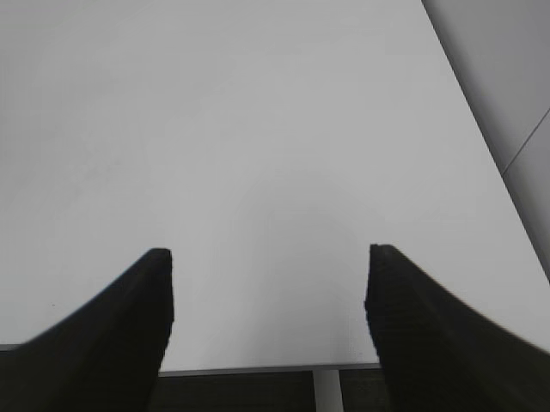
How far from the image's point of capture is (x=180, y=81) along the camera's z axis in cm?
52.1

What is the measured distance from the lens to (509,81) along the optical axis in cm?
47.4

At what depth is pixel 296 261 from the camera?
0.385m

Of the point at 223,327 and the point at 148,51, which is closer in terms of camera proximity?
the point at 223,327

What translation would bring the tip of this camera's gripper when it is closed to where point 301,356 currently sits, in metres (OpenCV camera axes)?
(0.021, 0.108, 0.217)

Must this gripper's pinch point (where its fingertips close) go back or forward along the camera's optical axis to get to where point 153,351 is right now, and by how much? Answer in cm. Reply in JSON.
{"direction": "back", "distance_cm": 1.9}

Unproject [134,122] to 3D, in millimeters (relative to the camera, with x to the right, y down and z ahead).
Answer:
(-161, -77, 479)

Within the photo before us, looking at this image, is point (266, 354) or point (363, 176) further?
point (363, 176)

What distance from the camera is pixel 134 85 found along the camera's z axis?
0.513 m

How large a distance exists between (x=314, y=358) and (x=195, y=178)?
210mm

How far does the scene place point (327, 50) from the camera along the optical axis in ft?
1.857

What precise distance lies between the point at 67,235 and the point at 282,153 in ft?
0.741

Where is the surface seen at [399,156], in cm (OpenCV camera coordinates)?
(13.4, -3.7, 46.2)

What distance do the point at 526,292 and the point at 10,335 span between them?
0.434 m

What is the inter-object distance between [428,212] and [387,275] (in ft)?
1.119

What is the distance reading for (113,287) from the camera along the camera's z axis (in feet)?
0.307

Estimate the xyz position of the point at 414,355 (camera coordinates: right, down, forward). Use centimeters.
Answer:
(2.9, 3.5, 8.9)

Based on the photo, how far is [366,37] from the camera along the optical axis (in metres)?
0.586

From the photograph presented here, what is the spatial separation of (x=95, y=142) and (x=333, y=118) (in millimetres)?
266

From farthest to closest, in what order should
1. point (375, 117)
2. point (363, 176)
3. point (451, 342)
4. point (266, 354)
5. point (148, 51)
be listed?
point (148, 51) > point (375, 117) > point (363, 176) > point (266, 354) > point (451, 342)

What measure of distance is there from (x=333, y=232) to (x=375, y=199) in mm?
60

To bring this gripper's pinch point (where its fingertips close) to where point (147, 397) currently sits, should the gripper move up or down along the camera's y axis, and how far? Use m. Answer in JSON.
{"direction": "down", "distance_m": 0.023}

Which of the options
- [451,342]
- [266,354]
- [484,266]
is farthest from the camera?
[484,266]

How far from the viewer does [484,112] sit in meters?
0.521

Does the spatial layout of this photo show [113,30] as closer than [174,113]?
No

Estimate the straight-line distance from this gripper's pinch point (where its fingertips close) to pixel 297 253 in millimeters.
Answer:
272

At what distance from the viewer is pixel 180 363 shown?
1.090 ft
